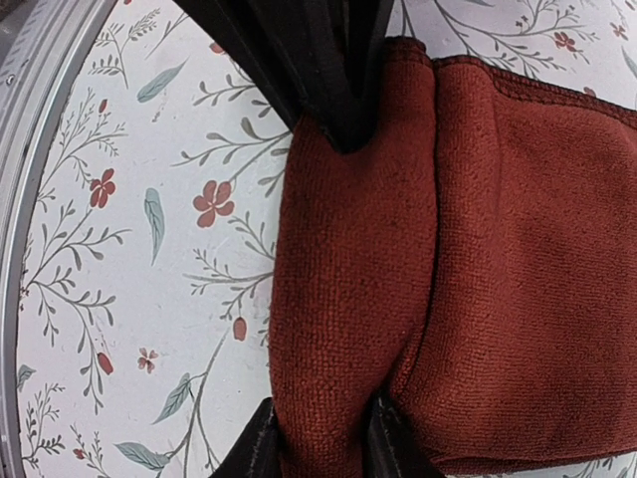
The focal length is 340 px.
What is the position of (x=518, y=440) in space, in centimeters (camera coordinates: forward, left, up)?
(8.0, -6.1, -6.3)

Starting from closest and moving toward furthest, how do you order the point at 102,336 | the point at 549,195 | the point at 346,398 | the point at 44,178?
the point at 346,398 < the point at 549,195 < the point at 102,336 < the point at 44,178

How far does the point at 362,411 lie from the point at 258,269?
6.1 centimetres

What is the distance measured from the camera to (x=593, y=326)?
0.084m

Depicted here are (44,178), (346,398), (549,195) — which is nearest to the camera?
(346,398)

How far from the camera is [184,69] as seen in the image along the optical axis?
13.9cm

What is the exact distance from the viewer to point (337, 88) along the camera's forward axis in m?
0.082

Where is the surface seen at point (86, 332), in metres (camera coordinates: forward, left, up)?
(0.125, 0.107, -0.043)

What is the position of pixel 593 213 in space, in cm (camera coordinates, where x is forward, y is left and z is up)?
(9.2, -9.6, 0.8)

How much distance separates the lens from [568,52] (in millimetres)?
112

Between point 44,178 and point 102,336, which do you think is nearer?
point 102,336

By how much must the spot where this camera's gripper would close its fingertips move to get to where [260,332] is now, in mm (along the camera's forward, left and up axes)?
(21, 22, 19)

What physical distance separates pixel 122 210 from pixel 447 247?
0.129 metres

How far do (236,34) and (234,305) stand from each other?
0.088 metres

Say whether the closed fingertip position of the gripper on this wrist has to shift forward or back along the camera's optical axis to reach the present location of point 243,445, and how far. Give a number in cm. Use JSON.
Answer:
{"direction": "back", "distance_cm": 2.7}

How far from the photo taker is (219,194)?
4.91 inches

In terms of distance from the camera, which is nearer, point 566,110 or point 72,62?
point 566,110

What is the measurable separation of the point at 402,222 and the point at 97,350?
0.451 ft

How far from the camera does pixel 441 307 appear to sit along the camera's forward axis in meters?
0.087

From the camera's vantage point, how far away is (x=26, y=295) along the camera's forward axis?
13.5 cm

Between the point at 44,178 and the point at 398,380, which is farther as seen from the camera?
the point at 44,178

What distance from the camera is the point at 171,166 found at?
130 mm

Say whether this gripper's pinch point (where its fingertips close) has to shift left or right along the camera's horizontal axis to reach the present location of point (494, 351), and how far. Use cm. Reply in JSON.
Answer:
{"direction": "right", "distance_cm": 4.7}

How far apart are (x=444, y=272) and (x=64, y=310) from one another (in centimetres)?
16.5

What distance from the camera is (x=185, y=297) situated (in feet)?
0.395

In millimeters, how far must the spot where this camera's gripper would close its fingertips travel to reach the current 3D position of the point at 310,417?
21
